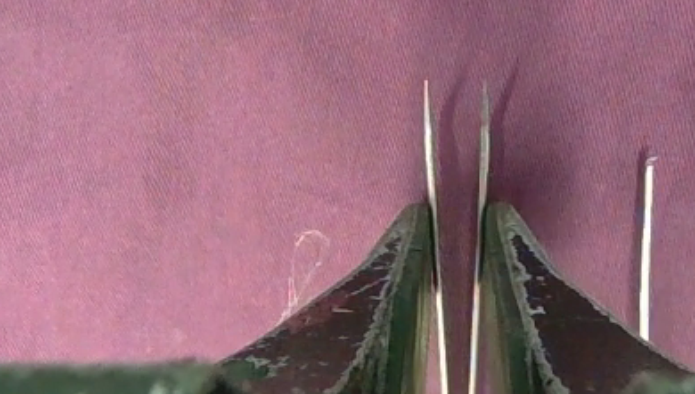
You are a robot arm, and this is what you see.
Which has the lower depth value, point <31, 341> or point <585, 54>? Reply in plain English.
From the camera's viewpoint, the closer of point <31, 341> and point <585, 54> is point <585, 54>.
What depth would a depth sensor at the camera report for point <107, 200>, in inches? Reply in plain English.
The camera is separated from point <107, 200> by 6.6 inches.
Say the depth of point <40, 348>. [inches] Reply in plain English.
The depth of point <40, 348> is 7.3 inches.
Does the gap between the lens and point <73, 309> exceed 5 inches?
yes
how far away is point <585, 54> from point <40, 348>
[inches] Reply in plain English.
Measured point to point, point <40, 348> and point <585, 54> are 5.3 inches apart.
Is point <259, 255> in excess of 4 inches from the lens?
yes
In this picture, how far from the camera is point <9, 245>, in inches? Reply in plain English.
From the viewpoint of this photo, point <9, 245> is 6.9 inches away.
